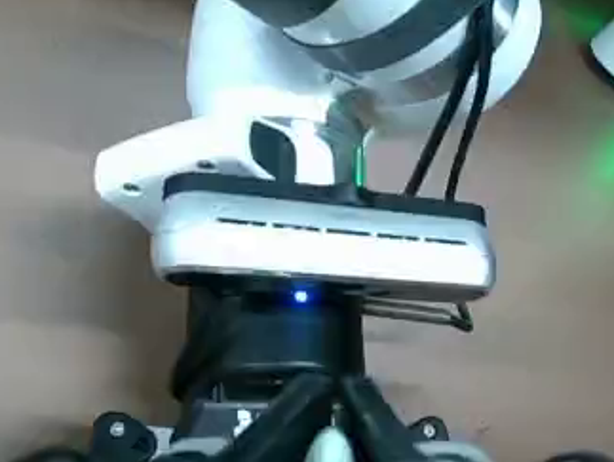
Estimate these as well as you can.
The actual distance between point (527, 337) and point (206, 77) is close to 255 mm.
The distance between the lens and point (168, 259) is 234 mm.
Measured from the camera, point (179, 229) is 234 mm away.
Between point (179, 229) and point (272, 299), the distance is 42 mm.
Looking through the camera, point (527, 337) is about 449 mm away.
